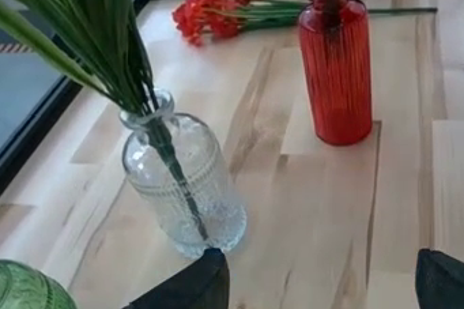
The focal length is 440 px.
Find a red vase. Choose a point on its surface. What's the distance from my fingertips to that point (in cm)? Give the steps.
Where the fingertips would meet: at (325, 268), depth ~ 11.0 cm
Red vase: at (332, 18), depth ~ 31.2 cm
Ahead = object depth - fingertip depth = 31.2 - 11.0 = 20.2 cm
Right of the fingertips ~ 2.4 cm
Down from the fingertips ~ -14.1 cm
Distance = sqrt(ahead**2 + right**2 + down**2) = sqrt(20.2**2 + 2.4**2 + (-14.1)**2) = 24.8 cm
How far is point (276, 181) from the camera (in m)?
0.38
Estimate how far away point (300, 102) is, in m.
0.44
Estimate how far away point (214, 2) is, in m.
0.53
